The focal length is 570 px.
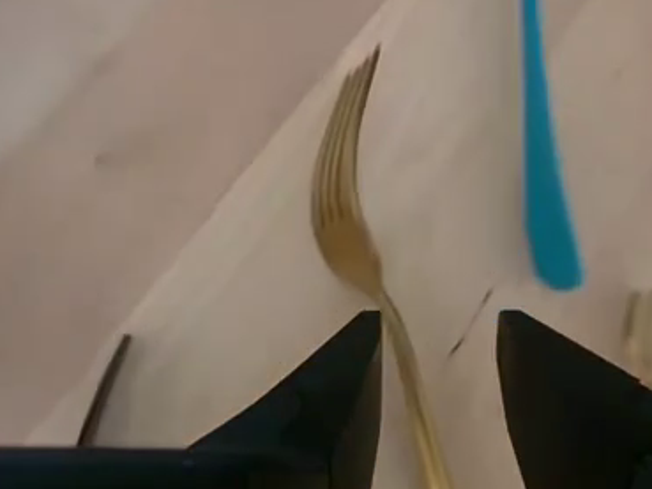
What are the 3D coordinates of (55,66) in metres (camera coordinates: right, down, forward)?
(-0.071, -0.047, 0.158)

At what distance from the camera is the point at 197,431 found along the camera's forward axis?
14.9 centimetres

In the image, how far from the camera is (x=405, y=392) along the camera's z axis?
15.2 cm

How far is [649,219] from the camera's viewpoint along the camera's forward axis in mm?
161

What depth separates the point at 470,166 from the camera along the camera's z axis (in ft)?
0.526

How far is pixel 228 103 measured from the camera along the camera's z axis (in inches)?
6.26

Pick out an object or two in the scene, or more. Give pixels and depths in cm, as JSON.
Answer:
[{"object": "teal handle", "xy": [539, 140], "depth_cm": 16.2}]

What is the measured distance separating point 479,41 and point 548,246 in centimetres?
6.4

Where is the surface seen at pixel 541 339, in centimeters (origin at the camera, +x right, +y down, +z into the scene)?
(3.4, 1.5, 8.7)

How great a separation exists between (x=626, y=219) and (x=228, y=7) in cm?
13.0

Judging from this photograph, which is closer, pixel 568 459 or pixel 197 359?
pixel 568 459

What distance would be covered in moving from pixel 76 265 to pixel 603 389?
0.422 feet

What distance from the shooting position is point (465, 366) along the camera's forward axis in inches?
6.05

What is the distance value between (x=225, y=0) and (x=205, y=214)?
0.061 m

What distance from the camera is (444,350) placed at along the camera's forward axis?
0.504 ft

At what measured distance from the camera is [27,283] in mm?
151

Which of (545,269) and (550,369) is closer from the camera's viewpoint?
(550,369)
